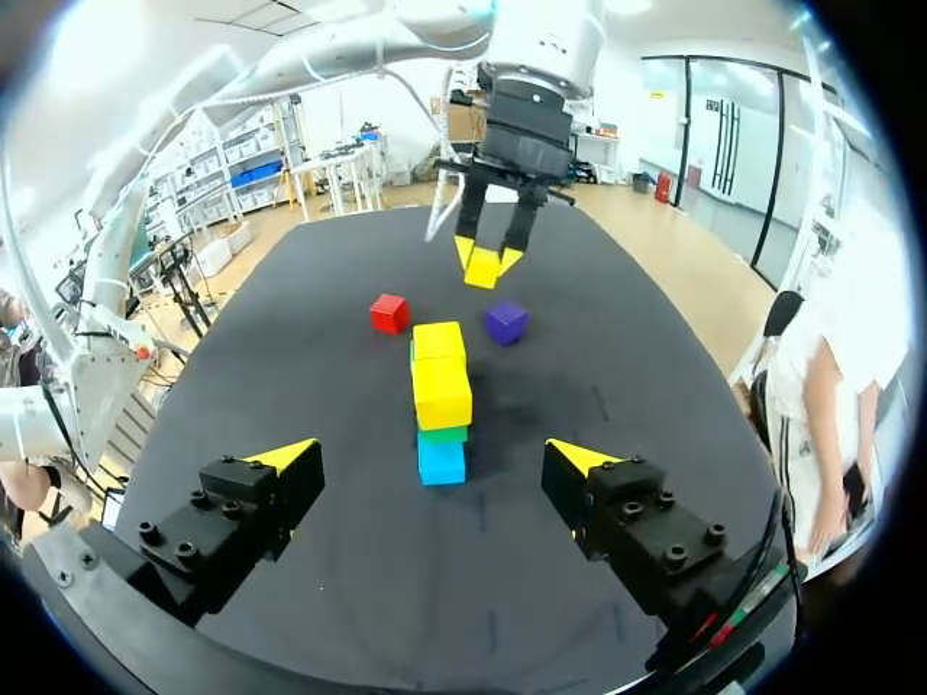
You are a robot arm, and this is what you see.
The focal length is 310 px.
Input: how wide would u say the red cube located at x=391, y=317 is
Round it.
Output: Maybe 4 cm.
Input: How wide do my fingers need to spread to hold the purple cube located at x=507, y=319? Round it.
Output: Approximately 4 cm.
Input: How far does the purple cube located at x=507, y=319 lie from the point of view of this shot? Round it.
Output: Close to 30 cm.
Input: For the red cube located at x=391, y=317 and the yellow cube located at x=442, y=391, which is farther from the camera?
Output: The farther one is the red cube.
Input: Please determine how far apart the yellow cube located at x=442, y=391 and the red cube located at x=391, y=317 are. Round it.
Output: Somewhere around 17 cm.
